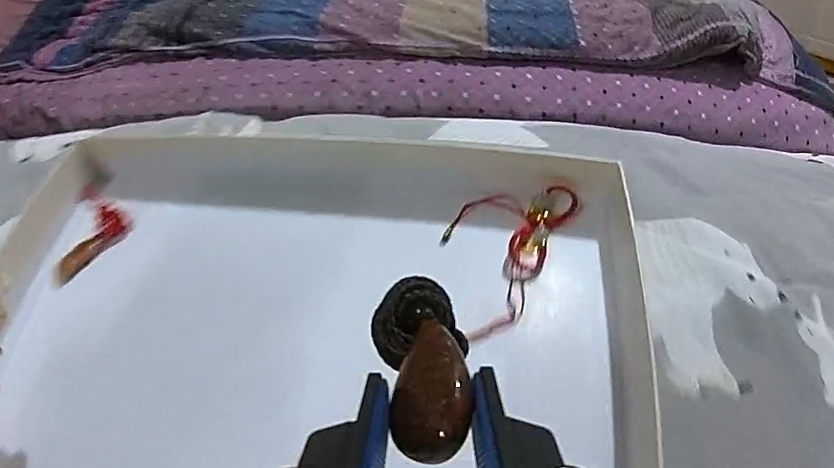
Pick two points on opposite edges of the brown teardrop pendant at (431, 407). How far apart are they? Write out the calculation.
Real size ≈ 3.1 cm
Edges: (418, 461), (450, 334)
Size in the image = √((450 − 418)² + (461 − 334)²) = 131 px
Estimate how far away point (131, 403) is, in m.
0.20
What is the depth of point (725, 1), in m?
0.90
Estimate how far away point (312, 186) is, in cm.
27.2
